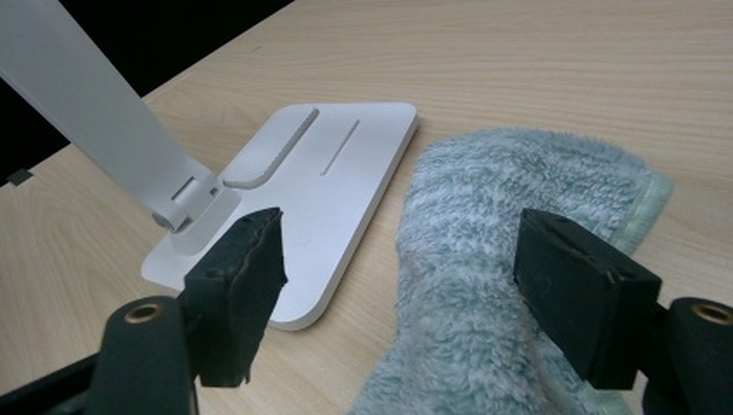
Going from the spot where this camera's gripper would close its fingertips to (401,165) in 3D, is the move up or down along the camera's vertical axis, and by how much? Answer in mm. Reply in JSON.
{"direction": "up", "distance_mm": 32}

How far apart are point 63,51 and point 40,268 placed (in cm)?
19.4

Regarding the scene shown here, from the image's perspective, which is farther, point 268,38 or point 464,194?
point 268,38

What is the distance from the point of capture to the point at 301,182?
0.229 metres

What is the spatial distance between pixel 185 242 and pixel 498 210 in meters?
0.181

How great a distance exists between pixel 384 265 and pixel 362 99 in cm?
17.4

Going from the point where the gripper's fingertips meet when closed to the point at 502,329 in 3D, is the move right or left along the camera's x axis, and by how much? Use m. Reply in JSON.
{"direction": "right", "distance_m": 0.025}

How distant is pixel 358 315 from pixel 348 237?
4.0cm

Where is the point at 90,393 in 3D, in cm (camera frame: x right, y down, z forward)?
(-3.5, 2.4, 4.7)

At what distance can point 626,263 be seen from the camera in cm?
6.7

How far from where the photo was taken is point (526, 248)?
8.8cm

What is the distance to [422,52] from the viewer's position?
0.338 meters

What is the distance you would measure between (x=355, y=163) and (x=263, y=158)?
7.2cm

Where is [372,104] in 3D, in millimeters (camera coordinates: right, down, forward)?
(5, -75, 274)

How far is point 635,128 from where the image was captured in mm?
192

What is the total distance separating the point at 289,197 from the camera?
0.731 feet

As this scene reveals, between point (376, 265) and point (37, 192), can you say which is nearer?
point (376, 265)

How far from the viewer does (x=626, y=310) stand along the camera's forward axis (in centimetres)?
6.3

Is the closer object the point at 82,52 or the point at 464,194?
the point at 464,194

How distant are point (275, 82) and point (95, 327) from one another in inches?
11.16

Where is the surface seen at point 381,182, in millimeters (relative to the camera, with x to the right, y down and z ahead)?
(9, -14, 212)

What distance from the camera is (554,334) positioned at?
79mm

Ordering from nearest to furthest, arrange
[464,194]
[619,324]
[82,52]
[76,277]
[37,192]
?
1. [619,324]
2. [464,194]
3. [82,52]
4. [76,277]
5. [37,192]

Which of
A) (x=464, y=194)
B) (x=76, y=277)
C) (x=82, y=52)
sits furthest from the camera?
(x=76, y=277)

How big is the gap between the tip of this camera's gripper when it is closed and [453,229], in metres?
0.020

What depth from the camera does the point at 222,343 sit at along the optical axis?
68 millimetres

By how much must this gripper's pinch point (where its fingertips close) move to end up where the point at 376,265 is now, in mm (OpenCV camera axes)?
(-4, 22, 70)
